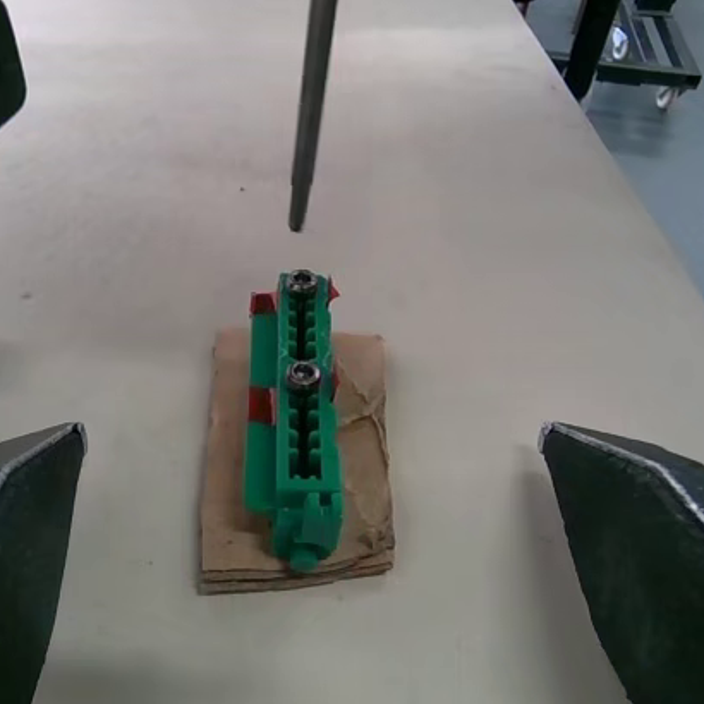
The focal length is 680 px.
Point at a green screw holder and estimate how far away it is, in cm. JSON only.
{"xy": [291, 461], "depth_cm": 8.9}
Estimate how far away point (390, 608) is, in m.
0.091
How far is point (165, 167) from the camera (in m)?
0.169
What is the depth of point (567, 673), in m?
0.086
